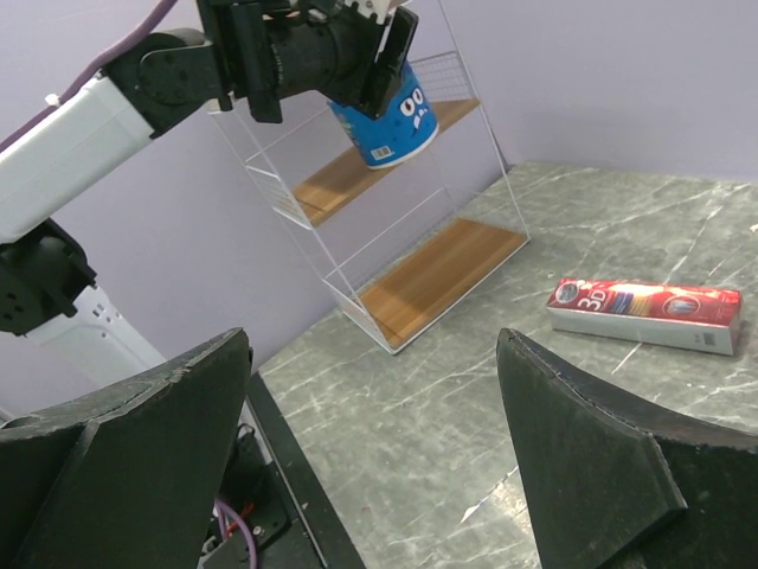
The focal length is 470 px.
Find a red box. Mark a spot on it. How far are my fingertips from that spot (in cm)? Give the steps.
Where the fingertips would meet: pixel (371, 340), depth: about 14.9 cm
Red box: pixel (665, 314), depth: about 49.3 cm
Forward = object depth - fingertip depth = 49.3 - 14.9 = 34.4 cm
Right of the fingertips: about 30.2 cm
Down from the fingertips: about 1.6 cm
Distance = sqrt(forward^2 + right^2 + down^2) = sqrt(34.4^2 + 30.2^2 + 1.6^2) = 45.8 cm
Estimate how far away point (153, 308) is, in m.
0.780
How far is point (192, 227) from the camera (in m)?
0.769
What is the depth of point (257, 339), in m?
0.878
